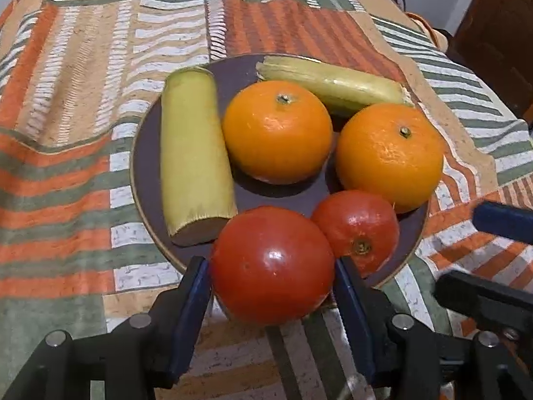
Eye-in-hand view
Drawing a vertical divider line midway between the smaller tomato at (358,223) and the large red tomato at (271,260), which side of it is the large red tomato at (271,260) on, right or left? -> left
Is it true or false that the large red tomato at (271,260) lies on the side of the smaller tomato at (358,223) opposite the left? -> false
